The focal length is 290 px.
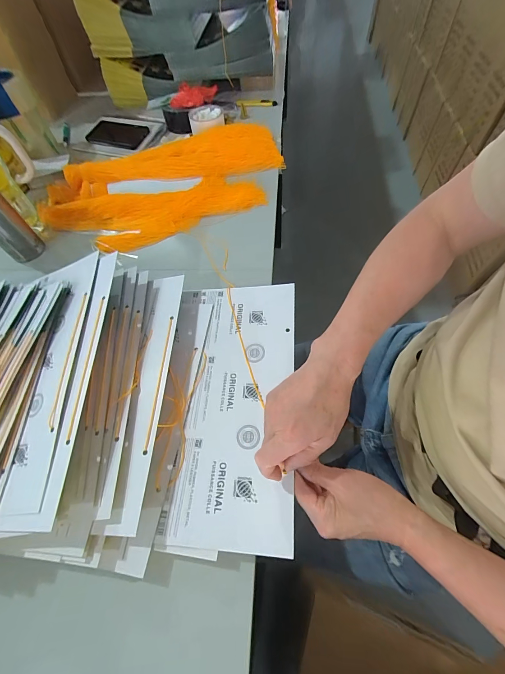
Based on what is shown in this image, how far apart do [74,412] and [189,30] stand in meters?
0.958

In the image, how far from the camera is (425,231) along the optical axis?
314mm

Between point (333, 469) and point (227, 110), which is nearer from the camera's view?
point (333, 469)

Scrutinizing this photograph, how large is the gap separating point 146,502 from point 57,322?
26.1 centimetres

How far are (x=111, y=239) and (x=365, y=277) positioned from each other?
475 mm

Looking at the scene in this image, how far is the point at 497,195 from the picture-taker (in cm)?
24.3

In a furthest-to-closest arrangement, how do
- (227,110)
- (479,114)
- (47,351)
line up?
(479,114)
(227,110)
(47,351)

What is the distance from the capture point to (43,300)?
406 millimetres

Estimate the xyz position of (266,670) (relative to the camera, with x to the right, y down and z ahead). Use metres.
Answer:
(0.031, 0.719, 0.624)

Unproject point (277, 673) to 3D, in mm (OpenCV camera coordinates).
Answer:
(54, 723, 622)

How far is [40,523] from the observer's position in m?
0.266

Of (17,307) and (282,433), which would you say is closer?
(282,433)

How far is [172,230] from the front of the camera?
0.567 metres

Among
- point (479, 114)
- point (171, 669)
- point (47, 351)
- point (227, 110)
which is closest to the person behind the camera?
point (171, 669)

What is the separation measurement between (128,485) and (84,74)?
114.4cm

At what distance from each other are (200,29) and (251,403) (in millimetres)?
990

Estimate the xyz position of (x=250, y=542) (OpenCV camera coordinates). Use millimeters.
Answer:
(-3, 207, 292)

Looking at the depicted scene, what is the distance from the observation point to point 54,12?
2.317ft

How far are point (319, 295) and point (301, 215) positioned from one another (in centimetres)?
83.5

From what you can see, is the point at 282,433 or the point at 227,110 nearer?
the point at 282,433

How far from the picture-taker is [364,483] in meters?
0.293

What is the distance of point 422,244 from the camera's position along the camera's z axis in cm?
31.0

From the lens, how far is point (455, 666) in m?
0.531
